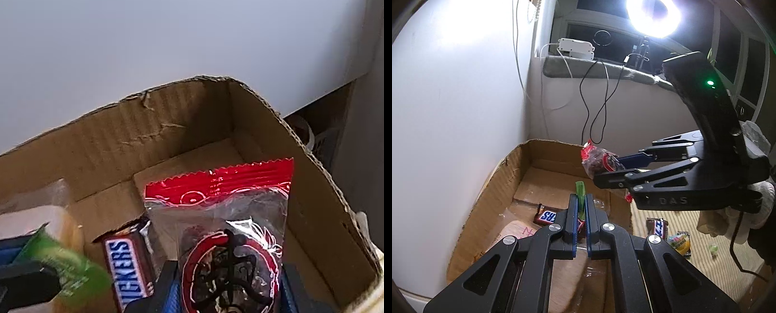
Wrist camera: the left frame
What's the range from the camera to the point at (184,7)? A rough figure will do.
~28 cm
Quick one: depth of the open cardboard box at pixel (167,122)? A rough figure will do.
~24 cm
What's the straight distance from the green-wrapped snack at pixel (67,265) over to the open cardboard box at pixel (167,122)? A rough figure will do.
~14 cm
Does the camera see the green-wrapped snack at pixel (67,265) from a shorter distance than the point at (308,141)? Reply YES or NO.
YES
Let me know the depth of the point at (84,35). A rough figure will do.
~25 cm
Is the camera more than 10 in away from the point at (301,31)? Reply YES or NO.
YES
